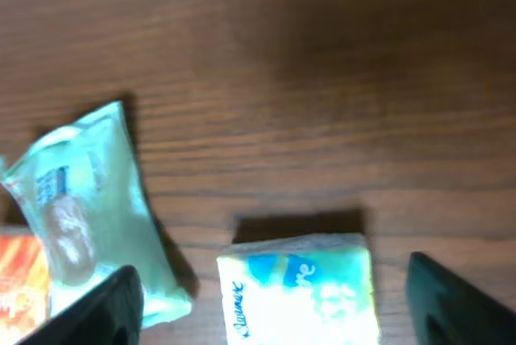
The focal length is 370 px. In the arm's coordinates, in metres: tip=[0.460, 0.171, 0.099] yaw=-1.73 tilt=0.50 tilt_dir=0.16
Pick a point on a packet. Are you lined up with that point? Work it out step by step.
Packet: pixel (296, 282)
Spot straight below the gripper: (295, 234)
Gap right in the image ≈ 0.002 m
Gap up in the image ≈ -0.018 m
Image right, in the arm's axes = (cos(yaw), sin(yaw)) = (cos(-1.73), sin(-1.73)) = (-0.159, -0.987)
Image up, in the arm's axes = (-sin(yaw), cos(yaw)) = (0.987, -0.159)
Move = gap right · image right + gap up · image up = 0.002 · (-0.159, -0.987) + (-0.018) · (0.987, -0.159) = (-0.018, 0.001) m
Goal = tip + move = (0.460, 0.171) + (-0.018, 0.001) = (0.442, 0.172) m
Length of the move = √((-0.018)² + 0.001²) = 0.018 m
Lined up (within 0.02 m)? 0.018 < 0.02, so yes
